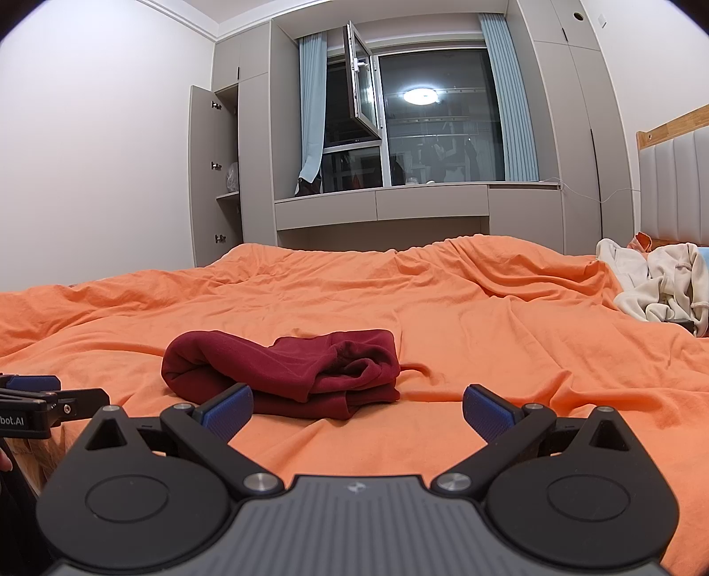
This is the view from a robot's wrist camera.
closer one? point [95, 364] / point [221, 116]
=> point [95, 364]
Tell me the distance between point [330, 360] and point [95, 364]. Answer in feet. Number only.
=> 1.0
Would you say point [200, 169] or point [330, 360] is farther from the camera?
=> point [200, 169]
Let me know the depth of point [445, 58]. Answer in feet. Number only.
=> 7.2
Along the viewing direction, how far away is point [93, 350]? Answer in feet. Number only.
=> 1.2
Give the depth of point [448, 74] relative to the camera. Answer in feet. Number only.
=> 7.4
Compute the norm of the vector from point [93, 350] to point [200, 169]. Answer in feet. Number only.
=> 6.9
